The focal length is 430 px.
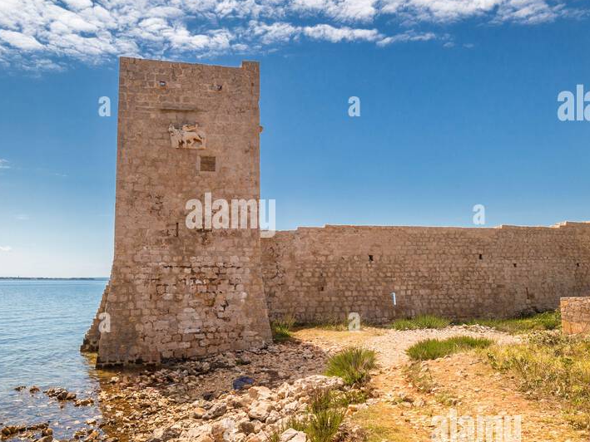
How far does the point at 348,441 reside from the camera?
511 cm

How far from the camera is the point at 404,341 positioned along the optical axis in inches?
484

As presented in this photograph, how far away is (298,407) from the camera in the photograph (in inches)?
254

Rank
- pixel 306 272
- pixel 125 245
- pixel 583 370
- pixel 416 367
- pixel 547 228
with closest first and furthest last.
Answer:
pixel 583 370, pixel 416 367, pixel 125 245, pixel 306 272, pixel 547 228

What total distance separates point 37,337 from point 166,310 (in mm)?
12370

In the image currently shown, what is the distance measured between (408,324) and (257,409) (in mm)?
9500

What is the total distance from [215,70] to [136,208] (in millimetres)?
4520

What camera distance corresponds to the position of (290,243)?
51.8 feet

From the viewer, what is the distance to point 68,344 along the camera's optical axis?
54.3ft

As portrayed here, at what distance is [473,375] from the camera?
740cm

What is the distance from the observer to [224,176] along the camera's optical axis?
1225 centimetres

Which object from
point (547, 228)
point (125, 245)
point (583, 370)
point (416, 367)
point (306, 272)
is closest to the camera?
point (583, 370)

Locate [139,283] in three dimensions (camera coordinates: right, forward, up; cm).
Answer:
(-422, 1098, -168)

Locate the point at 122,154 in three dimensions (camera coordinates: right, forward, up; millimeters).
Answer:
(-4721, 11288, 1796)

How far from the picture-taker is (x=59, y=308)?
4293cm

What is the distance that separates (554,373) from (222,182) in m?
8.64

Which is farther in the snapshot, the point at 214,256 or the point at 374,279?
the point at 374,279

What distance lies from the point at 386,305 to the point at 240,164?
7901 millimetres

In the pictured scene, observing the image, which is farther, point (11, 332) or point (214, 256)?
point (11, 332)

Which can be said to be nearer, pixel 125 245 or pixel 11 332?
pixel 125 245

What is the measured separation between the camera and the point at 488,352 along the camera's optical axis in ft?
27.6

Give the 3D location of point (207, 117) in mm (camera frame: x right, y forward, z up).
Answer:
(-2554, 12193, 2905)

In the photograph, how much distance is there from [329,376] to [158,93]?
865 cm
